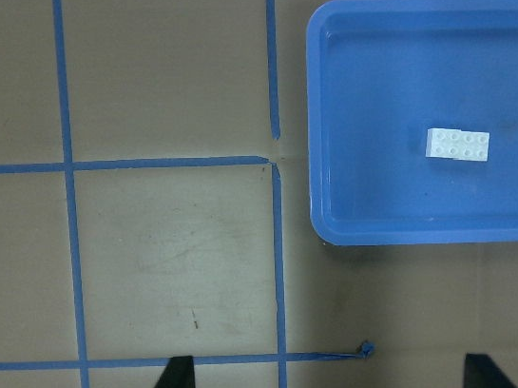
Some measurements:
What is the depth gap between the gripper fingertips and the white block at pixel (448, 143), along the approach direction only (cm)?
34.5 cm or so.
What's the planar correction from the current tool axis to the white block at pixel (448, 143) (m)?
Move 0.154 m right and 0.084 m up.
